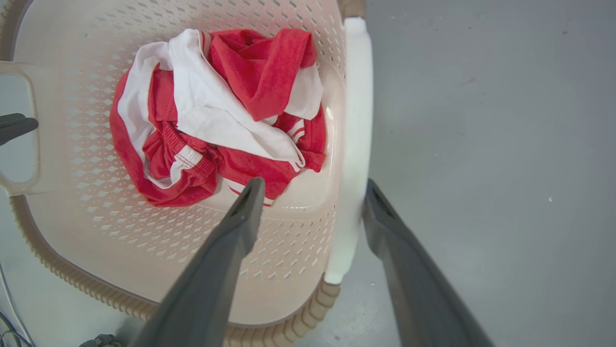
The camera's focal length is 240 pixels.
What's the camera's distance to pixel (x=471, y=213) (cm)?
24.7 centimeters
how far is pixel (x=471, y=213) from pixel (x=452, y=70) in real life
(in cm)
14.8 centimeters
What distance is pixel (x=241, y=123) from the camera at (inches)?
9.4 inches
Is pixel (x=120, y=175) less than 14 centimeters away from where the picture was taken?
no
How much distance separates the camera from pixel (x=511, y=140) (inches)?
8.6 inches
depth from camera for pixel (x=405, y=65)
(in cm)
23.5 centimeters
